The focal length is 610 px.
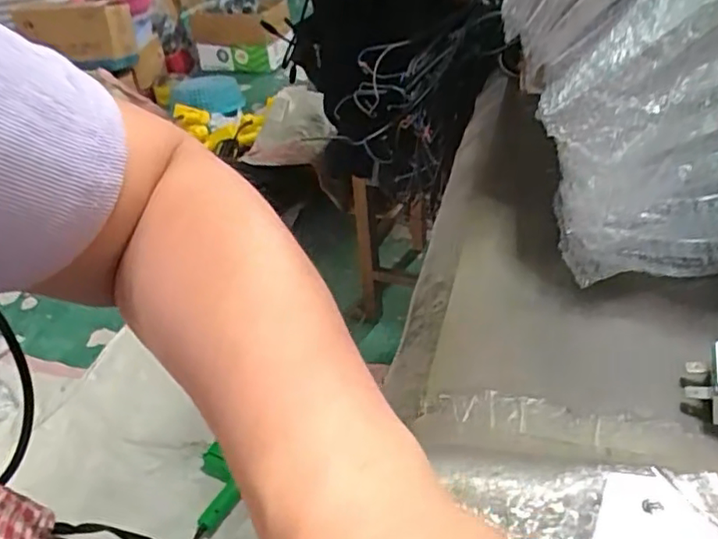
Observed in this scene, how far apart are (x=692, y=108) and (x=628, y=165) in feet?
0.127

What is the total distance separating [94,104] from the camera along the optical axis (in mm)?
229

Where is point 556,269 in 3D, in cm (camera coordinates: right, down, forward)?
(10.9, 0.0, 33.6)

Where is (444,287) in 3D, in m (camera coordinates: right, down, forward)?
(0.049, 0.010, 0.347)

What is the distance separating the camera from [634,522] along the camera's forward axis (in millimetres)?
210

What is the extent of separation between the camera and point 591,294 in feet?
1.044

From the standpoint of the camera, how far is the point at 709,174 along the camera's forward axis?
0.989 ft

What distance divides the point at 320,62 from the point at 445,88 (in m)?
0.543

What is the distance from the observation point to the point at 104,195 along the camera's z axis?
0.229 meters

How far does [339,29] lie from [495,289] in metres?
0.710

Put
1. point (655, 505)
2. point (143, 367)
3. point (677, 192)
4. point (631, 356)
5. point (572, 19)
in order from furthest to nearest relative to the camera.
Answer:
1. point (143, 367)
2. point (572, 19)
3. point (677, 192)
4. point (631, 356)
5. point (655, 505)

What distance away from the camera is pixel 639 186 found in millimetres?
314

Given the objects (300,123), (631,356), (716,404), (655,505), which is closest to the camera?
(655,505)

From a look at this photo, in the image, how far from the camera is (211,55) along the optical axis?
265.3 centimetres

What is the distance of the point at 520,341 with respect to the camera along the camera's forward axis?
29.8cm

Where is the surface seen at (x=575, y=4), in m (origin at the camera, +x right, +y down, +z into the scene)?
(0.122, -0.149, 0.344)

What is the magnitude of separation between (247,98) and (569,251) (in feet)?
7.600

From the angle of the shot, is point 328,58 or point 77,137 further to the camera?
point 328,58

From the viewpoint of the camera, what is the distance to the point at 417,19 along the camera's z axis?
757mm

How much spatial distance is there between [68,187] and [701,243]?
29.8 cm

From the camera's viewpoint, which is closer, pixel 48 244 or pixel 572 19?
pixel 48 244

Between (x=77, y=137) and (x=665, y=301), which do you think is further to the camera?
(x=665, y=301)

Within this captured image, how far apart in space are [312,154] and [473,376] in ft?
5.267
